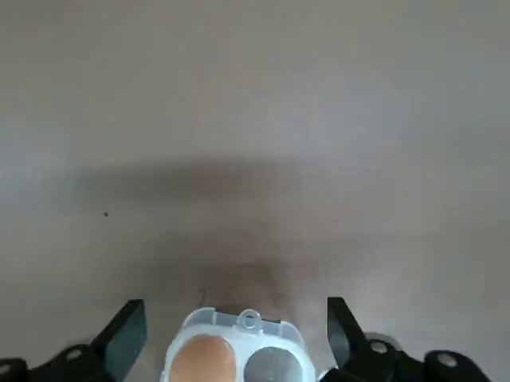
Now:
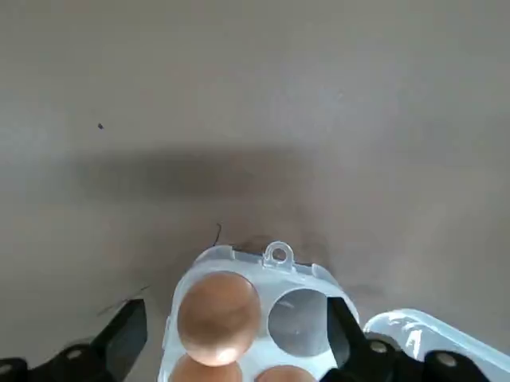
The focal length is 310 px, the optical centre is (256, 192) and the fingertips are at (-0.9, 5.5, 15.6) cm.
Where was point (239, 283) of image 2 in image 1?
[219, 344]
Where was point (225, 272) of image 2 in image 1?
[208, 335]
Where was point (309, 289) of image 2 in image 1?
[275, 346]
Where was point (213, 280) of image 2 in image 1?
[197, 342]
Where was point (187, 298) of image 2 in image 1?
[177, 361]
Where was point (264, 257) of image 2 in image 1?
[238, 322]
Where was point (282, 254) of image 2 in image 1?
[252, 320]
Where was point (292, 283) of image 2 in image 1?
[260, 343]
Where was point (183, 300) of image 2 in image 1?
[173, 362]
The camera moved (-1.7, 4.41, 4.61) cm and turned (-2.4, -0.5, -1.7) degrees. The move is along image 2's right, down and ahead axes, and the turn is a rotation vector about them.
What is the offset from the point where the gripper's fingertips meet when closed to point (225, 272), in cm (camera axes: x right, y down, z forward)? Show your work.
In image 1: (208, 335)
Lens distortion: small
Without the rotation = (208, 335) rotated by (2.4, 0.5, 1.7) degrees = (208, 318)
Disparity in y = 318 − 272 = 46 px
Pixels from centre = 318 − 192 = 126 px
Depth = (focal length × move down − pixels from centre × move ahead) ÷ disparity = (310 × 4.41 − 126 × 4.61) ÷ 46 = (1367.1 − 580.86) ÷ 46 = 786.24 ÷ 46 = 17.1 cm
Right of the camera = (x − centre x) × depth ÷ focal length = (225 − 256) × 17.1 ÷ 310 = -1.7 cm
Down from the camera = (y − centre y) × depth ÷ focal length = (272 − 192) × 17.1 ÷ 310 = 4.4 cm
Offset = (right, down, depth) − fingertips = (-1.7, 4.4, 17.1) − (-0.9, 5.5, 15.6) = (-0.8, -1.1, 1.5) cm
Between the fingers? no
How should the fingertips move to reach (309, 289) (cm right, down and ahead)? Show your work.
In image 1: (275, 346)
Lens distortion: small
Without the rotation = (275, 346) rotated by (2.4, 0.5, 1.7) degrees = (273, 331)
Disparity in y = 331 − 289 = 42 px
Pixels from centre = 331 − 192 = 139 px
Depth = (focal length × move down − pixels from centre × move ahead) ÷ disparity = (310 × 4.41 − 139 × 4.61) ÷ 42 = (1367.1 − 640.79) ÷ 42 = 726.31 ÷ 42 = 17.3 cm
Right of the camera = (x − centre x) × depth ÷ focal length = (309 − 256) × 17.3 ÷ 310 = 3.0 cm
Down from the camera = (y − centre y) × depth ÷ focal length = (289 − 192) × 17.3 ÷ 310 = 5.4 cm
Offset = (right, down, depth) − fingertips = (3.0, 5.4, 17.3) − (-0.9, 5.5, 15.6) = (3.9, -0.1, 1.7) cm
Between the fingers? no
